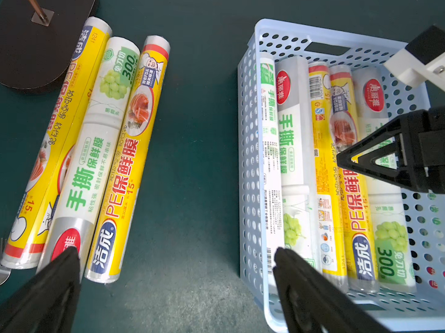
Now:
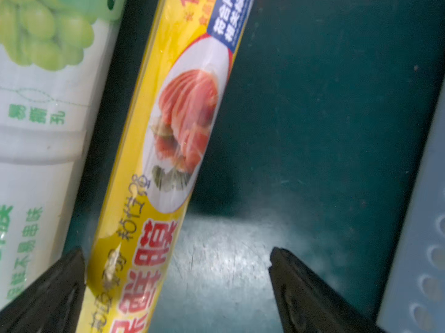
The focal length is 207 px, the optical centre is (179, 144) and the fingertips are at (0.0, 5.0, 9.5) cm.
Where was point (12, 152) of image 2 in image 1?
[105, 122]
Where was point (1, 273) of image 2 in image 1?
[97, 163]
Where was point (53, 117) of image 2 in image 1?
[116, 113]
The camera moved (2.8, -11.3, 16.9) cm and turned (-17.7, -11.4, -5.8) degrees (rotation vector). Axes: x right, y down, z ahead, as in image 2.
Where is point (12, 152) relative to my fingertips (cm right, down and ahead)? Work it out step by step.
In image 1: (105, 122)
Lens distortion: small
With the camera's turn undone = (105, 122) rotated by (17.7, 11.4, 5.8) degrees = (151, 50)
Disparity in x = 151 − 12 = 139 px
Pixels from centre = 151 − 179 = -28 px
Depth = (focal length × move right − pixels from centre × move ahead) ÷ disparity = (207 × 2.8 − (-28) × 16.9) ÷ 139 = (579.6 − (-473.2)) ÷ 139 = 1052.8 ÷ 139 = 7.6 cm
Right of the camera = (x − centre x) × depth ÷ focal length = (12 − 179) × 7.6 ÷ 207 = -6.1 cm
Down from the camera = (y − centre y) × depth ÷ focal length = (152 − 144) × 7.6 ÷ 207 = 0.3 cm
From the fingertips = (right, down, depth) − fingertips = (-6.1, 0.3, 7.6) − (0.0, 5.0, 9.5) = (-6.1, -4.7, -1.9) cm
Would closing now pinch that exact spot? no
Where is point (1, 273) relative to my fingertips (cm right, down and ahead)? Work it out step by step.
In image 1: (97, 163)
Lens distortion: small
With the camera's turn undone = (97, 163) rotated by (17.7, 11.4, 5.8) degrees = (142, 93)
Disparity in y = 93 − 273 = -180 px
Pixels from centre = 93 − 144 = -51 px
Depth = (focal length × move down − pixels from centre × move ahead) ÷ disparity = (207 × (-11.3) − (-51) × 16.9) ÷ (-180) = (-2339.1 − (-861.9)) ÷ (-180) = -1477.2 ÷ (-180) = 8.2 cm
Right of the camera ≈ -7.1 cm
Down from the camera ≈ 4.8 cm
From the fingertips = (right, down, depth) − fingertips = (-7.1, 4.8, 8.2) − (0.0, 5.0, 9.5) = (-7.1, -0.2, -1.3) cm
Would closing now pinch that exact spot? no
